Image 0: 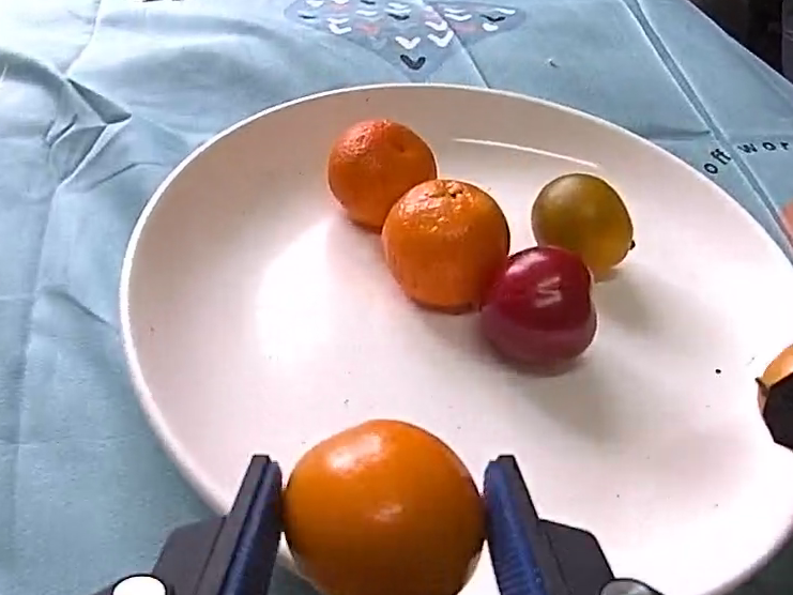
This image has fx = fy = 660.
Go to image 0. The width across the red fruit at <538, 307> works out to 1.5 inches.
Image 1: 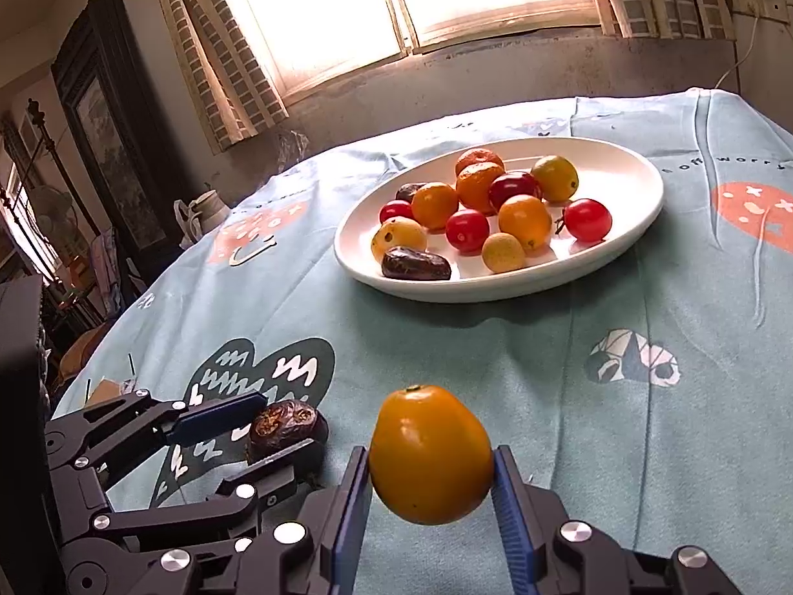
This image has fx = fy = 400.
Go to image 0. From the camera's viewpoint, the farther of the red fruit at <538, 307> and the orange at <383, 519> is the red fruit.
